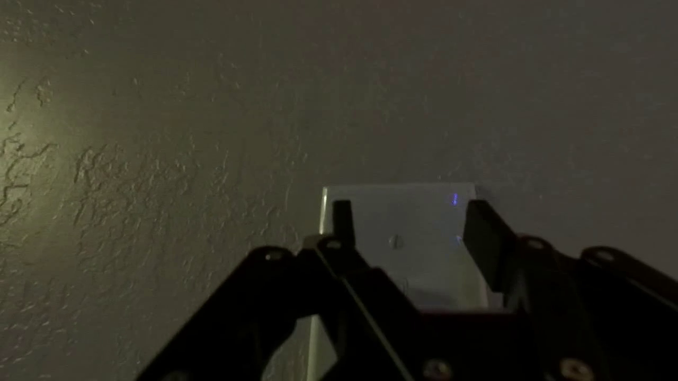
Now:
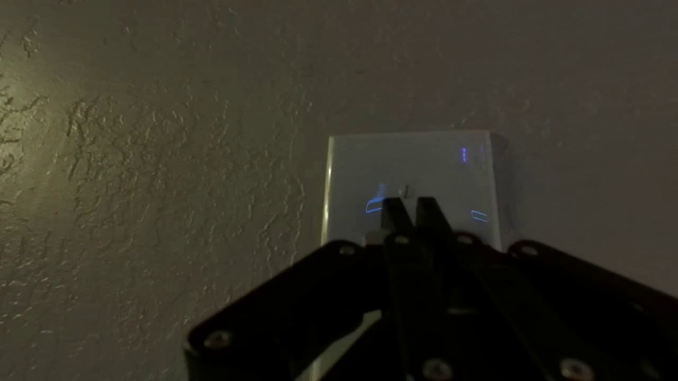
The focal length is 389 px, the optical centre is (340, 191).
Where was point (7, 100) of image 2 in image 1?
[19, 146]
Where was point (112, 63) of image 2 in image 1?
[120, 113]
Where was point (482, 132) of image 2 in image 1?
[467, 184]
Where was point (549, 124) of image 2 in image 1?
[528, 177]
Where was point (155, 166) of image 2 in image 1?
[157, 213]
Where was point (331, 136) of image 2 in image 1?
[325, 186]
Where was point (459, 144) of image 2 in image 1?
[445, 196]
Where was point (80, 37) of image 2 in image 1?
[91, 87]
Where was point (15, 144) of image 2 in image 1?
[23, 189]
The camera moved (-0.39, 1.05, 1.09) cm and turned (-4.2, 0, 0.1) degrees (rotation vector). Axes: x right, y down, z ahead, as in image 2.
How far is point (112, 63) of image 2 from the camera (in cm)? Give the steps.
In image 1: (120, 113)
Lens distortion: small
With the camera's turn undone = (120, 113) rotated by (4.2, 0, -0.1) degrees = (116, 83)
Disparity in y = 83 - 63 = 20 px
Pixels from centre = 83 - 191 = -108 px
Depth = (focal length * move down - pixels from centre * move ahead) / disparity = (389 * 1.05 - (-108) * 1.09) / 20 = (408.45 - (-117.72)) / 20 = 526.17 / 20 = 26.3 cm
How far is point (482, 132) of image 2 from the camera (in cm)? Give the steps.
In image 1: (467, 184)
Lens distortion: small
With the camera's turn undone = (467, 184) rotated by (4.2, 0, -0.1) degrees = (467, 155)
Disparity in y = 155 - 132 = 23 px
Pixels from centre = 155 - 191 = -36 px
Depth = (focal length * move down - pixels from centre * move ahead) / disparity = (389 * 1.05 - (-36) * 1.09) / 23 = (408.45 - (-39.24)) / 23 = 447.69 / 23 = 19.5 cm
